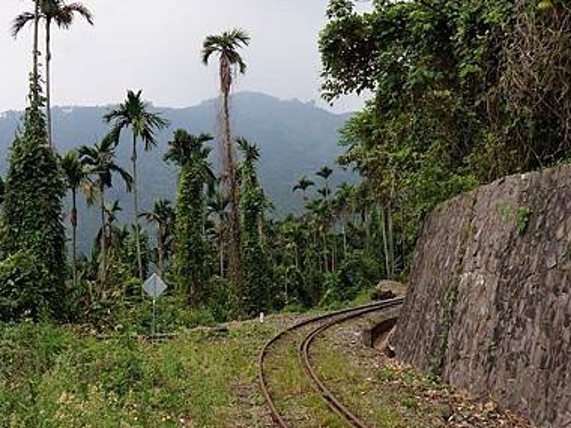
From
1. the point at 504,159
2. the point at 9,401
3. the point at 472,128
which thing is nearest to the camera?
the point at 9,401

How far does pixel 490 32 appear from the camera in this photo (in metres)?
12.8

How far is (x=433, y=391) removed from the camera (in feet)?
37.7

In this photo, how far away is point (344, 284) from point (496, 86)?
3855 centimetres

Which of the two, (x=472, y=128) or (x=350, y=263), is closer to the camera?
(x=472, y=128)

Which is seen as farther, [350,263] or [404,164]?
[350,263]

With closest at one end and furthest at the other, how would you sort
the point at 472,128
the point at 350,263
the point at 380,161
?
1. the point at 472,128
2. the point at 380,161
3. the point at 350,263

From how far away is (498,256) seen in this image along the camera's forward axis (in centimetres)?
1162

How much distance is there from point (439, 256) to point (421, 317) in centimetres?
156

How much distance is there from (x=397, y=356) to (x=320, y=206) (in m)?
48.7

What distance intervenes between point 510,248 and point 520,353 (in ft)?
6.87

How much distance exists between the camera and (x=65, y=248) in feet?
72.2

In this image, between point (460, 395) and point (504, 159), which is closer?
point (460, 395)

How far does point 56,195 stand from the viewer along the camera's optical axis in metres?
21.6

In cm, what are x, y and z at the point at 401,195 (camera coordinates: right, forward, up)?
(377, 2031, 58)

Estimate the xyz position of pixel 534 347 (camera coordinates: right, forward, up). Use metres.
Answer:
(3.73, 9.47, -2.01)

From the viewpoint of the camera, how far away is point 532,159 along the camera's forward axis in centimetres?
1231

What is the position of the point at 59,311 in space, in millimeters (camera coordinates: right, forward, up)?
(-7345, 19790, -3172)

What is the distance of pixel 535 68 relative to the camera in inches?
391

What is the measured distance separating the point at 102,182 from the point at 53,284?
18060 mm

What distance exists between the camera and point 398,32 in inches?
640

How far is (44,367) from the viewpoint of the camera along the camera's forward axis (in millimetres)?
9903

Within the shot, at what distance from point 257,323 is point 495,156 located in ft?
40.4
